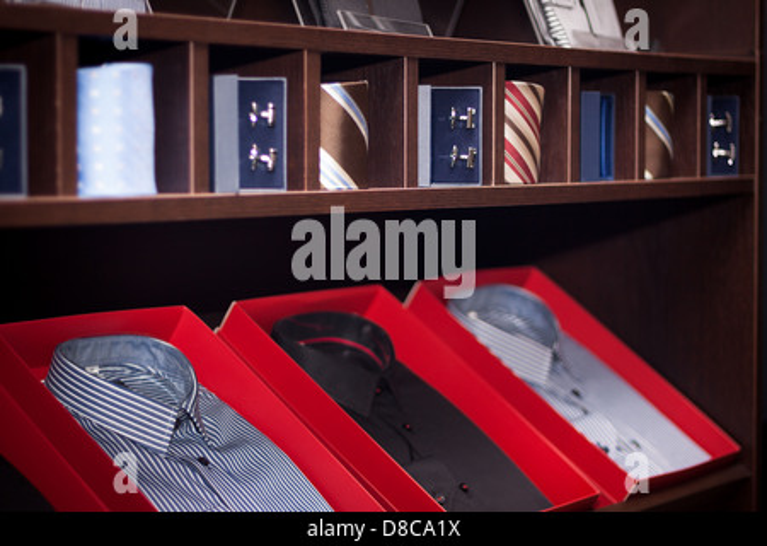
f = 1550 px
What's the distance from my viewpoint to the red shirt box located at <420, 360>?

Roughly 1.53 m

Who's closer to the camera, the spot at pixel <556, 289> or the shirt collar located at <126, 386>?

The shirt collar located at <126, 386>

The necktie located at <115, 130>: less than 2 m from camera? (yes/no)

Yes

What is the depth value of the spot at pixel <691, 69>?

Roughly 1.49 m

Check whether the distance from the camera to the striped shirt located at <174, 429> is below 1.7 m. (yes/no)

Yes

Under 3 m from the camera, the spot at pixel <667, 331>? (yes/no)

Yes

